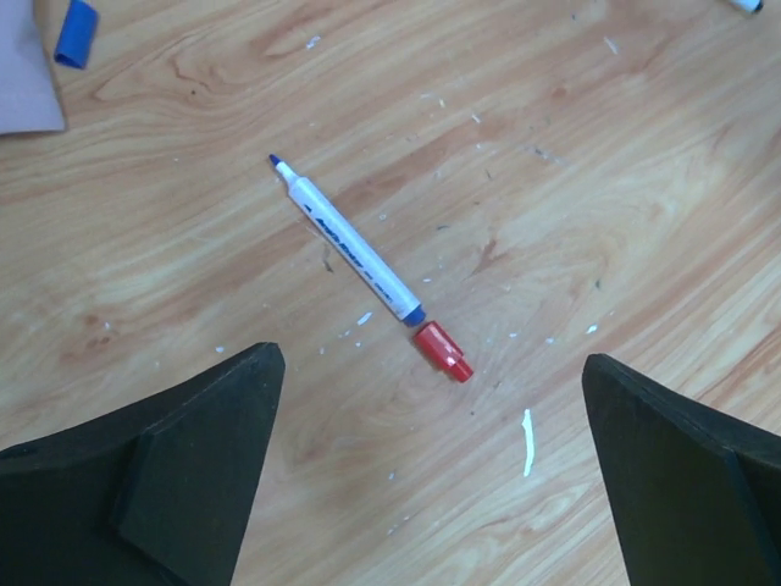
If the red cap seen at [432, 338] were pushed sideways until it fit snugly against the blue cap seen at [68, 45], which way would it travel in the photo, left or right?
left

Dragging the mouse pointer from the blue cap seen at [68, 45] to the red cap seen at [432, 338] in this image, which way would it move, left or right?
right

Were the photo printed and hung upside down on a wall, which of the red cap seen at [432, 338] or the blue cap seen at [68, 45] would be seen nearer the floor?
the blue cap

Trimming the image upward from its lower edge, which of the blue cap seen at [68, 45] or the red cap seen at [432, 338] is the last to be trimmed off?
the blue cap

